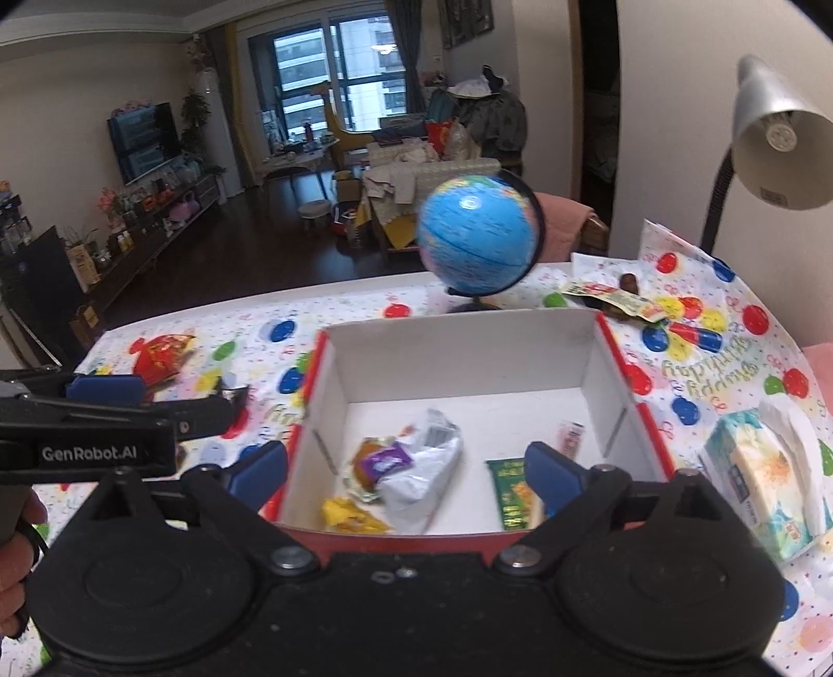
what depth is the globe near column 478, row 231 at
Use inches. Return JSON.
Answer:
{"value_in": 14.5}
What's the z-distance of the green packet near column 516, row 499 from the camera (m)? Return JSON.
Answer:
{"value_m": 0.311}
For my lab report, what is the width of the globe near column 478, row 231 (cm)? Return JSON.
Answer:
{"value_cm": 13.6}
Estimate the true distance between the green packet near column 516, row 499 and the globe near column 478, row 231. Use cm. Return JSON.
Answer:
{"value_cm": 25.6}
